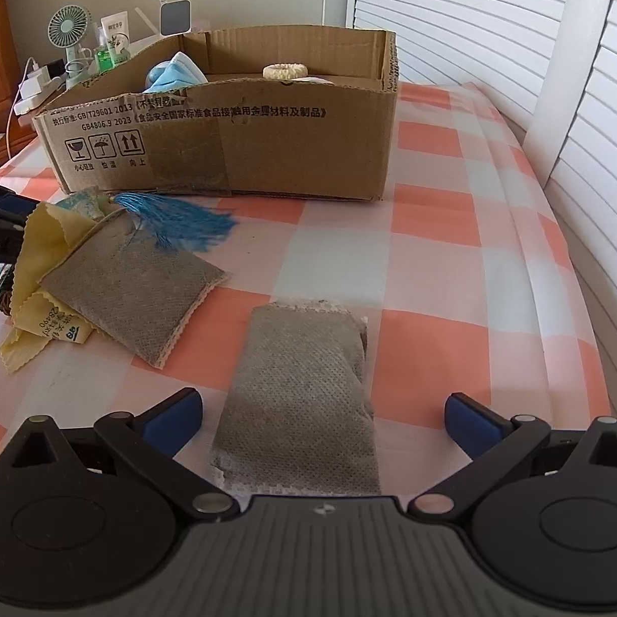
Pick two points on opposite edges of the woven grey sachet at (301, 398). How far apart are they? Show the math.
Actual size: about 5.5 cm
Edge pixels: (226, 400), (365, 397)
Size in pixels = sqrt((365 - 226)^2 + (400 - 397)^2) = 139 px
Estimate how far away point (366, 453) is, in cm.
12.9
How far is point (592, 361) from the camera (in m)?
0.165
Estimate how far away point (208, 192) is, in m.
0.237
